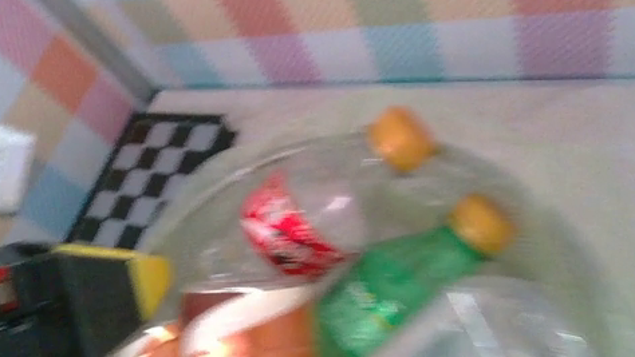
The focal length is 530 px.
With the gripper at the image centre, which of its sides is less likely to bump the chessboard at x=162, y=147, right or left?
right
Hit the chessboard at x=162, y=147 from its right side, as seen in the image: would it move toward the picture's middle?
no
